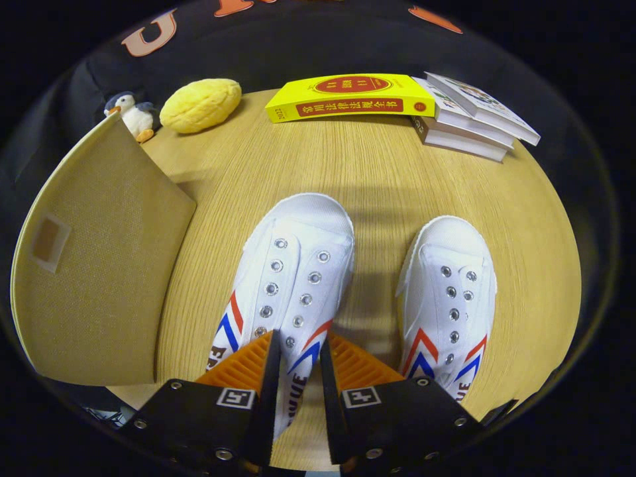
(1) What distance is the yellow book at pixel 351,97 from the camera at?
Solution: Somewhere near 9.9 inches.
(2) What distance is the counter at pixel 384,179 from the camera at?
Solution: Somewhere near 9.2 inches.
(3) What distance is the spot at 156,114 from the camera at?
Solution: Somewhere near 14.3 inches.
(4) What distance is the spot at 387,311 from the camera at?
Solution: Somewhere near 6.2 inches.
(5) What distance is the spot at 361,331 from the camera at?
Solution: Somewhere near 6.0 inches.
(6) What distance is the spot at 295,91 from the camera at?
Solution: Somewhere near 11.8 inches.
